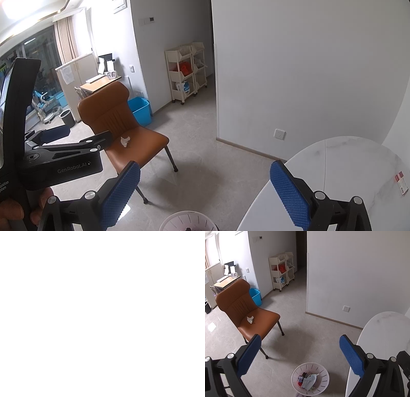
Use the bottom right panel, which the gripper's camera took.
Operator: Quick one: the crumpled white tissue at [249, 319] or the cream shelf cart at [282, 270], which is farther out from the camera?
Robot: My answer is the cream shelf cart.
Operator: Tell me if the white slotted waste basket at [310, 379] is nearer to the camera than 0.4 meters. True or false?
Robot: False.
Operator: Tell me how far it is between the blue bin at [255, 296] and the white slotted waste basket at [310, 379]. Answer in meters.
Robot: 1.68 meters
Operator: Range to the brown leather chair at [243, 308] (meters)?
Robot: 1.01 meters.
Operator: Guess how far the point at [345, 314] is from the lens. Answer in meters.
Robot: Roughly 1.46 meters.
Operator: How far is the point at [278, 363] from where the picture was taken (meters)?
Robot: I'd say 1.10 meters.
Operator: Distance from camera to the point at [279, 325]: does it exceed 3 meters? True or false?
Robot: False.
